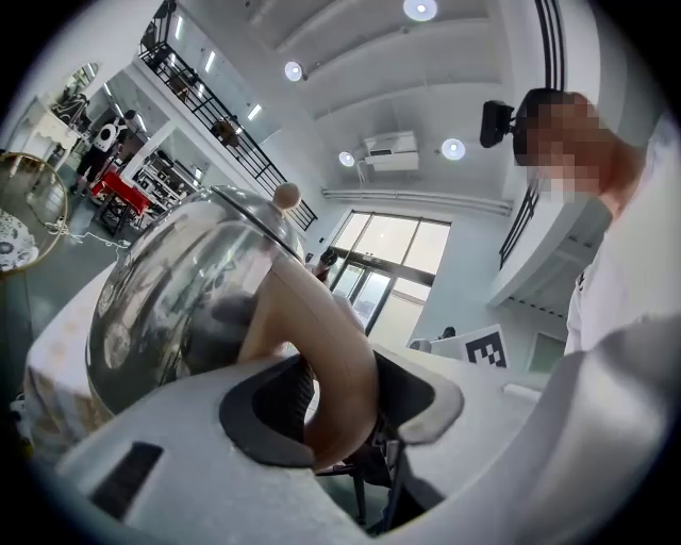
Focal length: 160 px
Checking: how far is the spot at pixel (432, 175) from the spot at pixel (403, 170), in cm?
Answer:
Roughly 94.5 cm.
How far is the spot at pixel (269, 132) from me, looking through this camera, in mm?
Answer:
The depth is 4491 mm.
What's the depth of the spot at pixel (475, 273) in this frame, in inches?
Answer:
Close to 118.8 in.
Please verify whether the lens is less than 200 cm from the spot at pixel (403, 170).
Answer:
no
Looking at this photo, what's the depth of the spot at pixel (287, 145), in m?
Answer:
It's roughly 4.477 m from the lens.
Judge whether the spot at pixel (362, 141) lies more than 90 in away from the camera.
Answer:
yes
